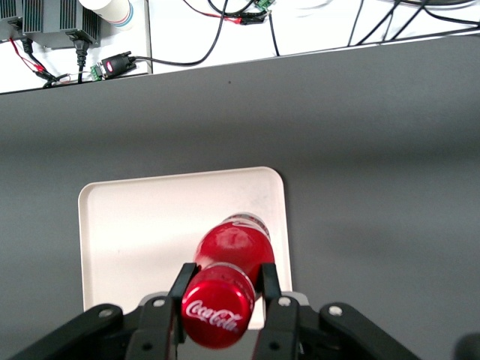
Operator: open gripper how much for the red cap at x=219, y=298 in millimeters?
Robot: 26
